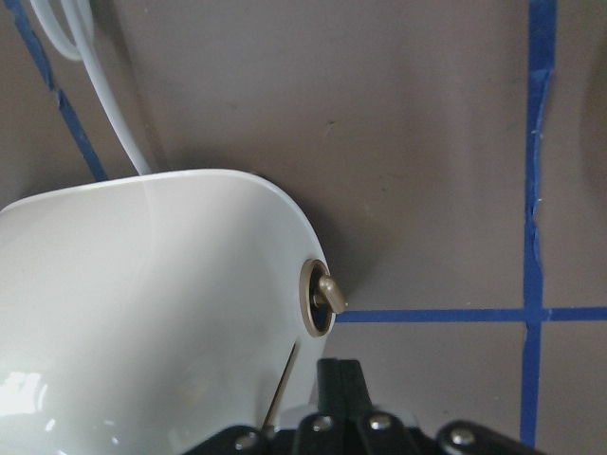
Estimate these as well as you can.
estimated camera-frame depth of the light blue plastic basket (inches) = Not found.
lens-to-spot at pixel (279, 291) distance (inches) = 7.5
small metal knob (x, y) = (321, 297)
